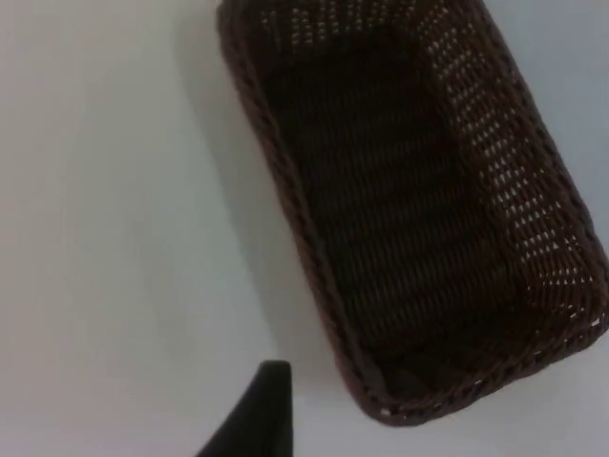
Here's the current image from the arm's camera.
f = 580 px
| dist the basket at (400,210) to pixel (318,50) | 13.9 centimetres |
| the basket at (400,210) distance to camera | 42.5 centimetres |
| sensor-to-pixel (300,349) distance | 38.4 centimetres |
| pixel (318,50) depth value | 45.1 centimetres |
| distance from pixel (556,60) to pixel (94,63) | 38.4 centimetres |
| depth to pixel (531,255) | 41.3 centimetres |
